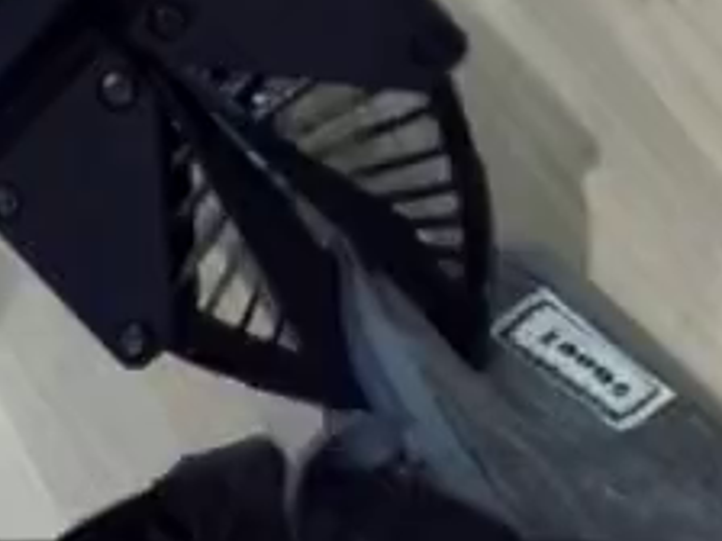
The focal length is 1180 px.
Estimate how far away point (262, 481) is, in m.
0.168
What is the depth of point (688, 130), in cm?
28.0
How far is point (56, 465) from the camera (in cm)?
34.4
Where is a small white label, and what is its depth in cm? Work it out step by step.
Pixel: (539, 330)
Opposite edges: (513, 306), (649, 415)
Size in the image = sqrt((649 - 513)^2 + (415 - 306)^2) = 174 px
Actual size: about 3.6 cm
Distance from the camera = focal length * actual size / size in the image = 1180 * 3.6 / 174 = 24.4 cm
